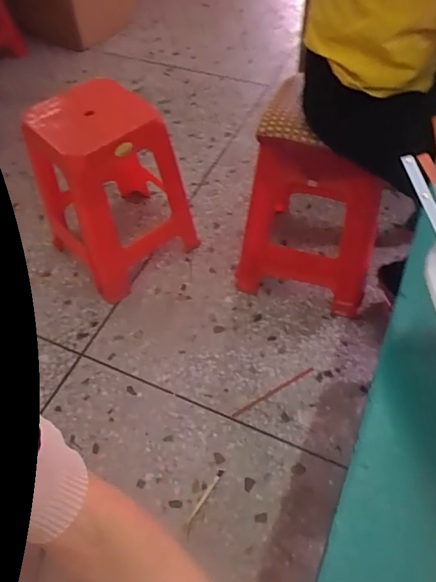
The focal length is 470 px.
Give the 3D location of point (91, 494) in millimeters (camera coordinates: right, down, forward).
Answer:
(-86, 138, 317)

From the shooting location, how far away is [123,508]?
1.047 feet

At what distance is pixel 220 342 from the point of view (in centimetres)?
131.8

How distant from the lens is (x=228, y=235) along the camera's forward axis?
5.101ft

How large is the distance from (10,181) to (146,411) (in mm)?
1206

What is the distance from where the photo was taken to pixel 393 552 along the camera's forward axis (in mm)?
342

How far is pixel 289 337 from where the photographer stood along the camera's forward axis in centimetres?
132.3

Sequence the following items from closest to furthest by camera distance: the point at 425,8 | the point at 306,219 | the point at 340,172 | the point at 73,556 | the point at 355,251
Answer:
the point at 73,556 < the point at 425,8 < the point at 340,172 < the point at 355,251 < the point at 306,219

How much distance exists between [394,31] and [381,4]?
5.5 cm

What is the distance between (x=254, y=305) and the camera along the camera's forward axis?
138.6 centimetres

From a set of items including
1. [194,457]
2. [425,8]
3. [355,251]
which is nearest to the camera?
[425,8]

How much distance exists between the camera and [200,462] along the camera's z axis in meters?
1.110

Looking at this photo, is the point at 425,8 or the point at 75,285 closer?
the point at 425,8

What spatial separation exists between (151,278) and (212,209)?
1.206 ft

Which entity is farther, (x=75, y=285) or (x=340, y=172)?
(x=75, y=285)

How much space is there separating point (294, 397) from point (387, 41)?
2.690 feet

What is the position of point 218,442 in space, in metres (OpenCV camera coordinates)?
(0.001, 0.372, 1.146)

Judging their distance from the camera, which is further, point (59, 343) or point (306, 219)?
point (306, 219)

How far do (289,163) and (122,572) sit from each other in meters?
0.925

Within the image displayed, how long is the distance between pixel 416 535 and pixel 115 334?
42.16 inches

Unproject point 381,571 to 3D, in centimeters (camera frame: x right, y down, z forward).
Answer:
(11.6, 19.9, 33.1)

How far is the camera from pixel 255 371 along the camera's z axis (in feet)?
4.094

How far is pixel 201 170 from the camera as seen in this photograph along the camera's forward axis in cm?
180.8
